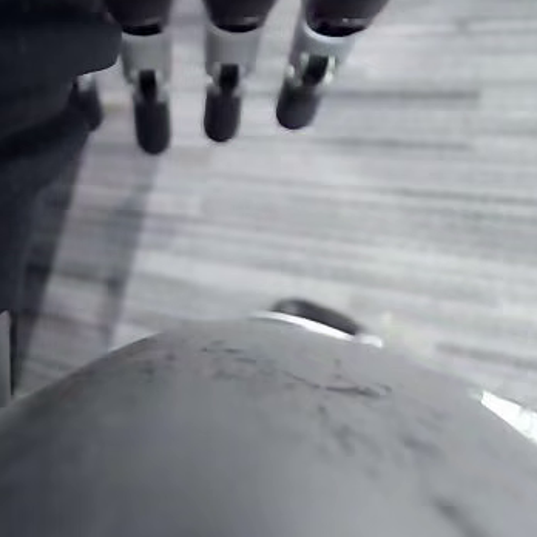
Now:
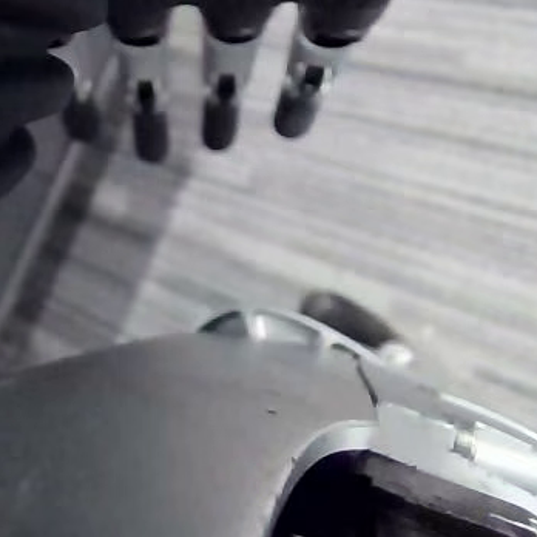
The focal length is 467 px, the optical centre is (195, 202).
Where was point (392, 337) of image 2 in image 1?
[359, 329]
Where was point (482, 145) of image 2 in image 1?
[399, 143]
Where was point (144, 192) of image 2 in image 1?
[104, 239]
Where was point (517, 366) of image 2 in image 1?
[472, 335]
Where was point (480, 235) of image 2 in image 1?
[414, 221]
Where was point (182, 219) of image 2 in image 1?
[146, 257]
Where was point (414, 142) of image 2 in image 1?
[341, 150]
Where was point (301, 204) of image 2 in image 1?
[252, 223]
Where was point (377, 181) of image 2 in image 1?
[316, 190]
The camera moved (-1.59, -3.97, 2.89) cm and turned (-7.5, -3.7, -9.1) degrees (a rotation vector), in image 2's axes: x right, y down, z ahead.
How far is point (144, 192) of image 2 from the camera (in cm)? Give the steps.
Match in image 1: (104, 239)
Lens distortion: small
Corrected for the turn = (104, 239) rotated by (7.5, 3.7, 9.1) degrees = (135, 166)
Parallax in y = 166 - 192 = -26 px
Pixels from centre = 166 - 202 = -36 px
Depth = (focal length * move down - pixels from centre * move ahead) / parallax = (467 * (-3.97) - (-36) * 2.89) / (-26) = (-1853.99 - (-104.04)) / (-26) = -1749.95 / (-26) = 67.3 cm
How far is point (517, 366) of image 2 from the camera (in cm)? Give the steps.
Match in image 1: (472, 335)
Lens distortion: small
Corrected for the turn = (472, 335) rotated by (7.5, 3.7, 9.1) degrees = (483, 319)
Parallax in y = 319 - 366 = -47 px
Pixels from centre = 319 - 202 = 117 px
Depth = (focal length * move down - pixels from centre * move ahead) / parallax = (467 * (-3.97) - 117 * 2.89) / (-47) = (-1853.99 - 338.13) / (-47) = -2192.12 / (-47) = 46.6 cm
